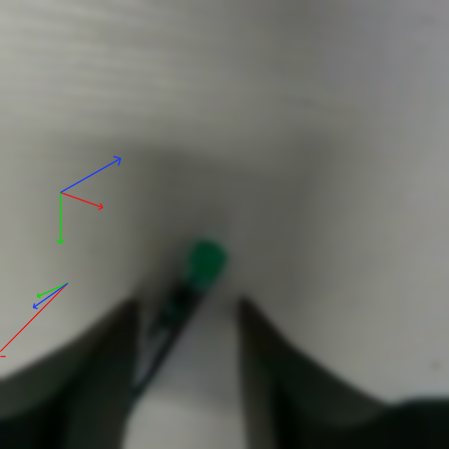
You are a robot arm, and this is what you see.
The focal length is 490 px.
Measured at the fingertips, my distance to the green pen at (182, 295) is 0.5 inches.
